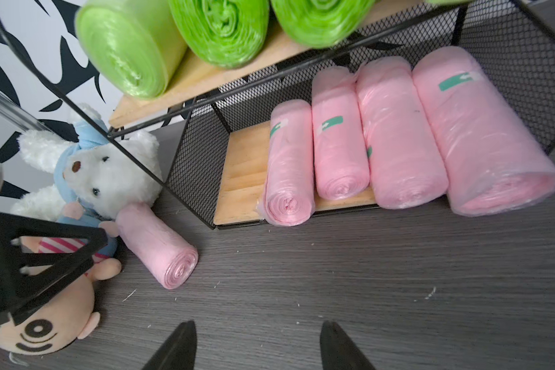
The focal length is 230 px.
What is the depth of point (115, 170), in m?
0.31
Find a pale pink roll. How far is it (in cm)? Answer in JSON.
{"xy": [409, 180], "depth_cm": 16.9}
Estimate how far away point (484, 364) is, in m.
0.15
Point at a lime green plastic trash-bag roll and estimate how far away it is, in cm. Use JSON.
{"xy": [133, 45], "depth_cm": 12.0}
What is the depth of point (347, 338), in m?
0.08
